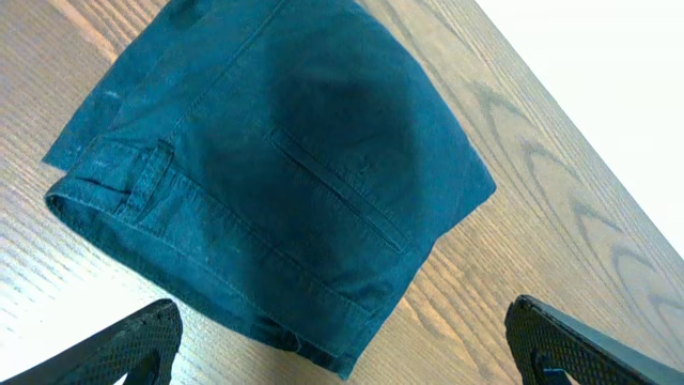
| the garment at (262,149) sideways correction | left: 5.4 cm |
